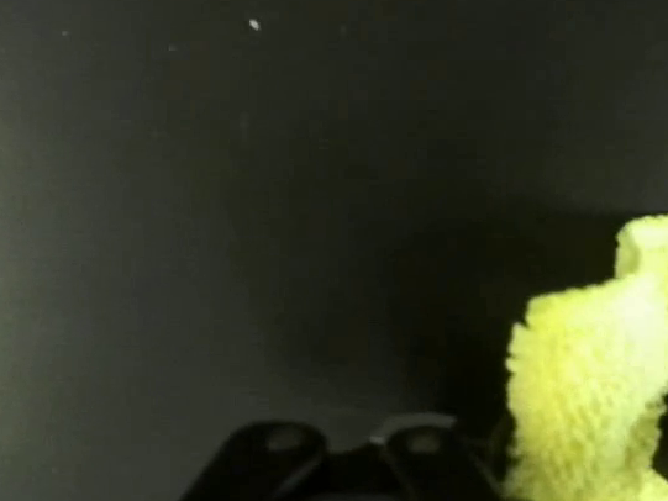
Measured in 3D, the distance from the spot at pixel (29,373) to the spot at pixel (329,393) is 2.2 inches.
Measured in 3D, the distance from the spot at pixel (94,483) to the spot at pixel (574,194) is 4.1 inches.
The distance from the spot at pixel (17,306) to the spot at pixel (119,82) is 1.8 inches.
Measured from the camera, the spot at pixel (17,306) is 6.7 inches away.
The image puts the spot at pixel (29,373) at a depth of 6.8 inches.
